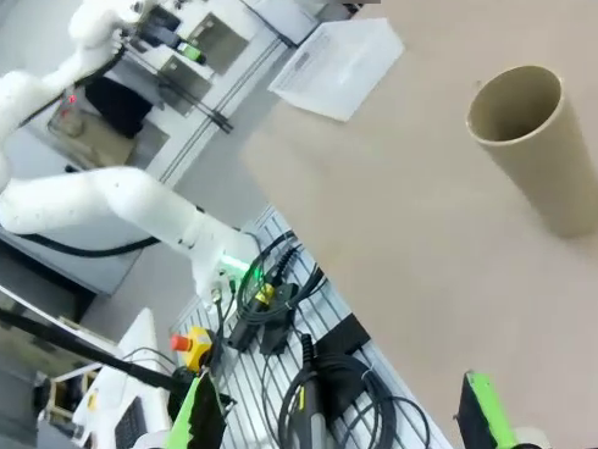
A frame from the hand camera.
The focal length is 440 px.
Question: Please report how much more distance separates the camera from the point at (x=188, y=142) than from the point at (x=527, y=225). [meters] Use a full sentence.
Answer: The distance from the camera to the point at (x=188, y=142) exceeds that to the point at (x=527, y=225) by 3.76 m.

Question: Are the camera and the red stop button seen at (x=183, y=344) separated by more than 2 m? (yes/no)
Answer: No.

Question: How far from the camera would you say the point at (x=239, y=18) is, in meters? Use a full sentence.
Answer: Looking through the camera, the point at (x=239, y=18) is about 3.78 m away.

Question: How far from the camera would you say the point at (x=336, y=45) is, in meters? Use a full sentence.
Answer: The distance from the camera to the point at (x=336, y=45) is 1.00 m.

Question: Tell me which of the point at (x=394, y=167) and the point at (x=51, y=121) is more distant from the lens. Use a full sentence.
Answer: In this photo, of the point at (x=394, y=167) and the point at (x=51, y=121), the more distant one is the point at (x=51, y=121).

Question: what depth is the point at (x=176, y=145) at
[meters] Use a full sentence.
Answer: Seen from the camera, the point at (x=176, y=145) lies at a depth of 4.15 m.

